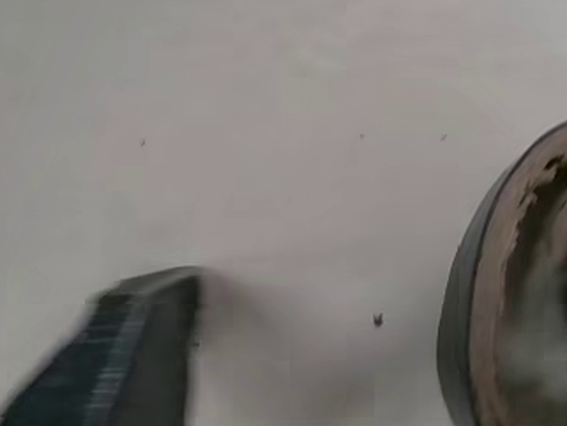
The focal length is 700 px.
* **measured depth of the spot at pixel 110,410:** 6.6 centimetres
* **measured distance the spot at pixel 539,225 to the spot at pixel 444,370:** 2.6 centimetres
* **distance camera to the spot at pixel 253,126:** 10.7 centimetres
